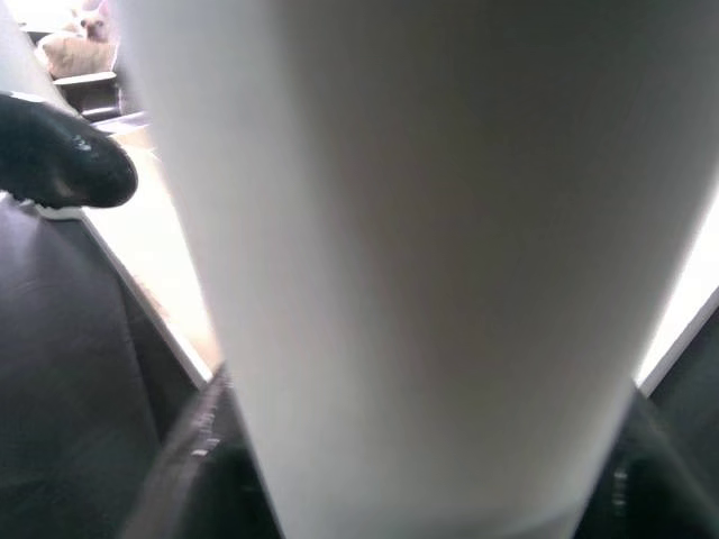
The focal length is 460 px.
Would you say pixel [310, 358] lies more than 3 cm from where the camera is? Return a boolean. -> true
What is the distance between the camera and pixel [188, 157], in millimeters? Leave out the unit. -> 61
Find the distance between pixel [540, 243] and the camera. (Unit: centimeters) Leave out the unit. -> 5.2
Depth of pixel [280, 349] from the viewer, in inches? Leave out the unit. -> 2.5
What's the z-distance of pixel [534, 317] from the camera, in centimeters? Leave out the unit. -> 5.5
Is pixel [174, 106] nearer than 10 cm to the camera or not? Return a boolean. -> true
